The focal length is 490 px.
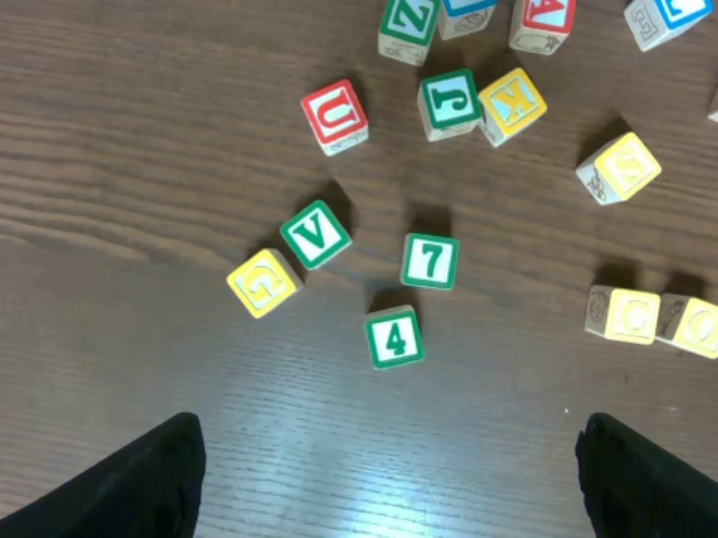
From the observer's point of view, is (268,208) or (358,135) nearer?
(358,135)

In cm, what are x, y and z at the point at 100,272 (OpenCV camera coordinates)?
(-16.4, 0.2, 31.8)

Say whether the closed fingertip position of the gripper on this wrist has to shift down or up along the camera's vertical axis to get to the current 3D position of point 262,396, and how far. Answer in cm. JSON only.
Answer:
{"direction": "down", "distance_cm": 4.8}

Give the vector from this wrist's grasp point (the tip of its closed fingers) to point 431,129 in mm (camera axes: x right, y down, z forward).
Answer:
(38, -115, 186)

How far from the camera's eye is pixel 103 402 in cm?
32.0

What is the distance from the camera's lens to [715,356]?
10.75 inches

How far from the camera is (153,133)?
314mm

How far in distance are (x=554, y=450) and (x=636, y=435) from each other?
0.263 m

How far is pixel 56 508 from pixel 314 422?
0.856 ft

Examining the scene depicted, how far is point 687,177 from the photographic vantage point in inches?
11.81

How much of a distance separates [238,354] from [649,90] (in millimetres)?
314

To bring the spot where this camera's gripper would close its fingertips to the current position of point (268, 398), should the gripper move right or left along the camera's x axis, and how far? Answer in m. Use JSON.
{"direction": "left", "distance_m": 0.062}

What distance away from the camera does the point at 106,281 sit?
0.318m

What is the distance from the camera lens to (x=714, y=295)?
30.1 centimetres

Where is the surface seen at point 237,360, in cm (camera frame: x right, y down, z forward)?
(-7.7, 5.9, 31.6)

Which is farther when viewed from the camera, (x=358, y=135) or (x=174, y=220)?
(x=174, y=220)

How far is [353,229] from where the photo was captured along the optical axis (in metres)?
0.310

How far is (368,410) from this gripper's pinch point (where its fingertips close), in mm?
225

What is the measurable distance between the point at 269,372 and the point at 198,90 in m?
0.185

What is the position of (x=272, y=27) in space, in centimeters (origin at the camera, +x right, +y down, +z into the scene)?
(-5.4, -15.2, 30.9)

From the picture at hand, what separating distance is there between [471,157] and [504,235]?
54mm

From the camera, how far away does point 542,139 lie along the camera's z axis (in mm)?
303

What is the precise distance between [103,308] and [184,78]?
15.5 cm

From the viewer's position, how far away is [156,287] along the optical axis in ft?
1.038
